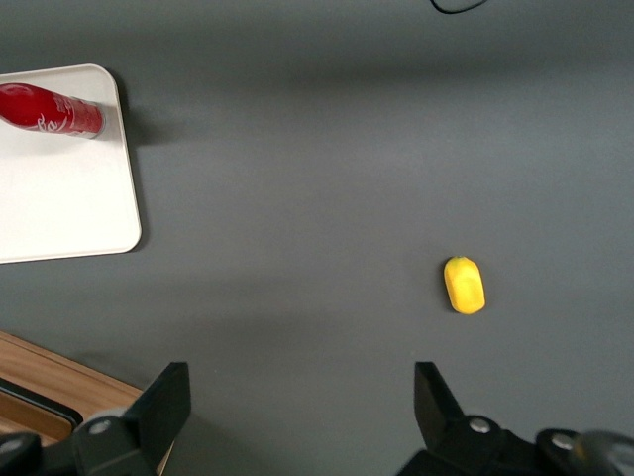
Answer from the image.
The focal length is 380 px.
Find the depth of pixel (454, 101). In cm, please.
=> 52.0
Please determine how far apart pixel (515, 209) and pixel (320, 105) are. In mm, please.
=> 312
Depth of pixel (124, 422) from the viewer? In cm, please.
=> 10.2
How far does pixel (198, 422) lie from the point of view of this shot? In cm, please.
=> 61.6
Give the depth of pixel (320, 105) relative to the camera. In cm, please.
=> 52.9
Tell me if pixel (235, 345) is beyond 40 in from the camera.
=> No.
